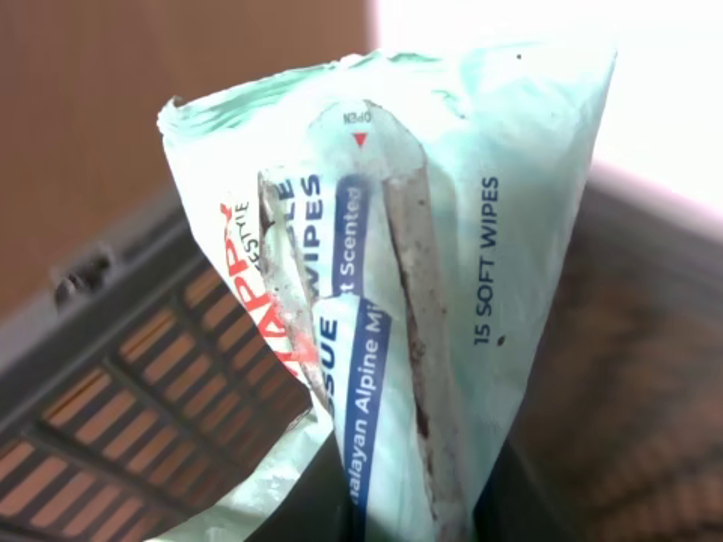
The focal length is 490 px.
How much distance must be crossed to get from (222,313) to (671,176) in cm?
21.8

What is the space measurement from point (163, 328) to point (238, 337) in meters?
0.051

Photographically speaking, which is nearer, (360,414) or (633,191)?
(360,414)

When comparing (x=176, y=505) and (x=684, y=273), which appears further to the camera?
(x=176, y=505)

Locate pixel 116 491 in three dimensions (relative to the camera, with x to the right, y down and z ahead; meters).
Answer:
(-0.111, 0.101, 0.233)

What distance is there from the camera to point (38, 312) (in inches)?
7.34

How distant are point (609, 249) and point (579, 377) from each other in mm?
83

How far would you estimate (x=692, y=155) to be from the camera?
193mm

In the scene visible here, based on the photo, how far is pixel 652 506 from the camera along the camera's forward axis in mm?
244

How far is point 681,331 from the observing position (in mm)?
220

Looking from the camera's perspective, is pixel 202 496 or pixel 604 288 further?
pixel 202 496

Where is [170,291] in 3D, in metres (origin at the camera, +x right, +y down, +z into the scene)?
(-0.081, 0.009, 0.219)

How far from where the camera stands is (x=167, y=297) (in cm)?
21.8

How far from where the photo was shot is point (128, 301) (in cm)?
20.3

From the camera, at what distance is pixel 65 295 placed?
191mm

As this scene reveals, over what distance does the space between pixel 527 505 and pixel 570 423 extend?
0.261m

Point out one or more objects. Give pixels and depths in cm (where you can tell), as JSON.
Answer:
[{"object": "grey basket", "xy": [91, 407], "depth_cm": 20.5}, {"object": "mint wipes pack", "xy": [422, 271]}]

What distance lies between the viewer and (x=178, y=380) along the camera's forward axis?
0.788 feet
